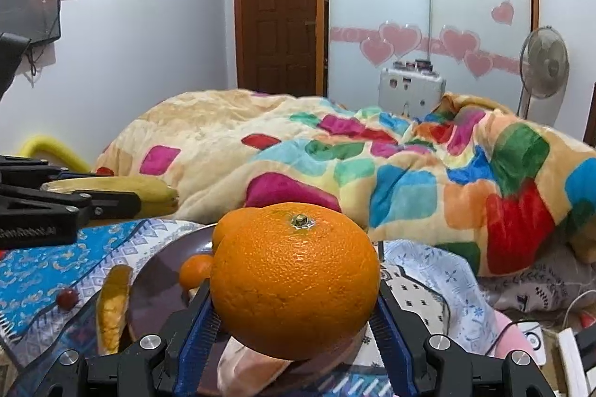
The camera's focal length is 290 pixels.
**Question:** Let's figure out how wide the large orange @ (296,277) is. Roughly is fine.
**Answer:** 5 centimeters.

**Question:** Distance of the dark round plate from the lens? Roughly is fine.
**Answer:** 22 centimeters.

**Question:** For the log: distance between the dark round plate @ (157,294) and the large orange @ (296,277)? Roughly is fine.
**Answer:** 19 centimeters.

